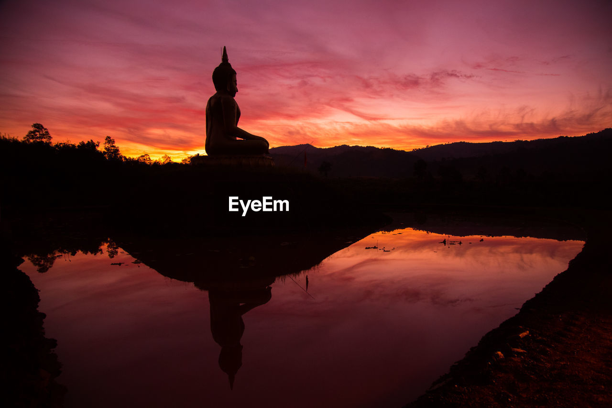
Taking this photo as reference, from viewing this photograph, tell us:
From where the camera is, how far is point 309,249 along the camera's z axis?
1008 centimetres

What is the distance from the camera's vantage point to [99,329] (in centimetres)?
478

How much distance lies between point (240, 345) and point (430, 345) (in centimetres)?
241

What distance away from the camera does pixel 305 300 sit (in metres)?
5.88

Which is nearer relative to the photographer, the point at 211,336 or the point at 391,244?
the point at 211,336

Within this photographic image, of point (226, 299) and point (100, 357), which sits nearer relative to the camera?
point (100, 357)

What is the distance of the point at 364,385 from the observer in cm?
346

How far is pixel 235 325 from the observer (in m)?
4.93

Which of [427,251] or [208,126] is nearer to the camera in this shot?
[427,251]

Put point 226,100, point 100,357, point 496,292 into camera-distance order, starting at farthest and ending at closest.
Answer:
point 226,100
point 496,292
point 100,357

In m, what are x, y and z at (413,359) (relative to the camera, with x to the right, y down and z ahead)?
(1.25, 1.81, 3.96)

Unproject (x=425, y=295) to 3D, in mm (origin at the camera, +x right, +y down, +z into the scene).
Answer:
(2141, 1647, 6125)

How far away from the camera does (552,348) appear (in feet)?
12.8

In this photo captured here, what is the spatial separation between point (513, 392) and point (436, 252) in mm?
6902

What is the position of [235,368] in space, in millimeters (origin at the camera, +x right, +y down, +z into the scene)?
(-783, 1839, 3816)

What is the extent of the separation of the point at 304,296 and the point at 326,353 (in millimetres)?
2005

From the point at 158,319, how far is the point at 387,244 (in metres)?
7.57

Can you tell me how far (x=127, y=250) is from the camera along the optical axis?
1005cm

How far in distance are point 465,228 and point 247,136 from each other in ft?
33.8

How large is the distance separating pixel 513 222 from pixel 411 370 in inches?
623

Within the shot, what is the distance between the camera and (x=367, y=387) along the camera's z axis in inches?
135

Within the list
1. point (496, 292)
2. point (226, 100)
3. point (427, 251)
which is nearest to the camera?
point (496, 292)

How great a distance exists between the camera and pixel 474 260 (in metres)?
8.84
